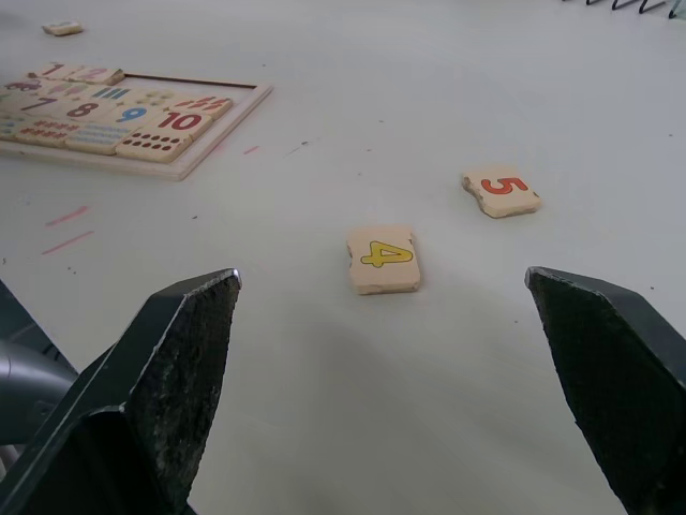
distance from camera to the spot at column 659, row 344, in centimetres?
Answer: The camera is 6.3 centimetres from the spot at column 659, row 344.
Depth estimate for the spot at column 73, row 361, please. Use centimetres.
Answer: Around 14.2 centimetres.
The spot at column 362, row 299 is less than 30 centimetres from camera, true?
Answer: yes
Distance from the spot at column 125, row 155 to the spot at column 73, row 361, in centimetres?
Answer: Around 13.5 centimetres, point to point.
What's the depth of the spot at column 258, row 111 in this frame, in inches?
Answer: 11.0 inches or so.
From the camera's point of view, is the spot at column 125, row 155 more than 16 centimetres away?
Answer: yes
